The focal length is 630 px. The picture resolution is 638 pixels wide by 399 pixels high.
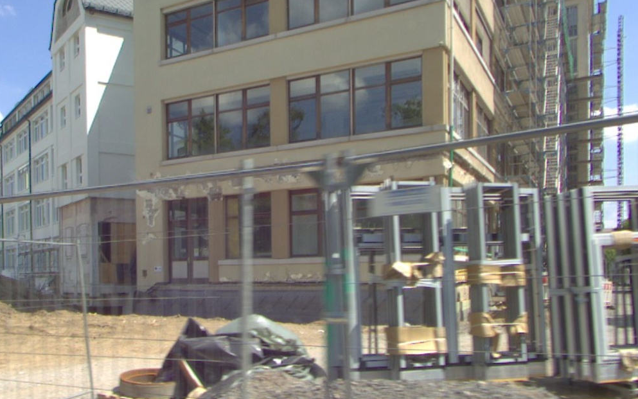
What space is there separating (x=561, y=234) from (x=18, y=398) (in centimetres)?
736

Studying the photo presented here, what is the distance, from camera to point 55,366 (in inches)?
407

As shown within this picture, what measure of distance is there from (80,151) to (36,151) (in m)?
24.2

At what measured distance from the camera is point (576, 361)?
331 inches

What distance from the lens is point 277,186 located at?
25.0 meters

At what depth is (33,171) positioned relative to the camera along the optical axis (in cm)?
6058

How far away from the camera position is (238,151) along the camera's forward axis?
25.9 m

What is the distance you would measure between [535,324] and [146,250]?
21.3 meters

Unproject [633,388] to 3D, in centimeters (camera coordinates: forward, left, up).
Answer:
(882, -401, -239)

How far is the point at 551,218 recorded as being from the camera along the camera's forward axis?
9.00 m

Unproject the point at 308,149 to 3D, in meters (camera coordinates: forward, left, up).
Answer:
(24.65, 0.47, 1.80)

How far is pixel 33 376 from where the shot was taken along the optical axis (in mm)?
9331

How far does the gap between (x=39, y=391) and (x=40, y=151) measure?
55847 millimetres

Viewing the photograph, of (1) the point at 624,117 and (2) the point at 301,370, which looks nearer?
(1) the point at 624,117

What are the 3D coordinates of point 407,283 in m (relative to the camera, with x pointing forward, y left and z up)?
(7.48, -0.98, -0.93)

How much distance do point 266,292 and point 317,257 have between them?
8.04 feet

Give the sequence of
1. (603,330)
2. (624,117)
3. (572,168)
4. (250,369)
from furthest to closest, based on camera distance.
(572,168), (603,330), (250,369), (624,117)

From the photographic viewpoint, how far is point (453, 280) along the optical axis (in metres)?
8.00

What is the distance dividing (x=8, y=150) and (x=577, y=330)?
2952 inches

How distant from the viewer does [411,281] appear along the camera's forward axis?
746 centimetres

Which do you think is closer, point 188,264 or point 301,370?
point 301,370

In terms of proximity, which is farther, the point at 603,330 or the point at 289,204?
the point at 289,204

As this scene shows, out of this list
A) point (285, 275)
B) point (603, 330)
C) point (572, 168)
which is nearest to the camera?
point (603, 330)
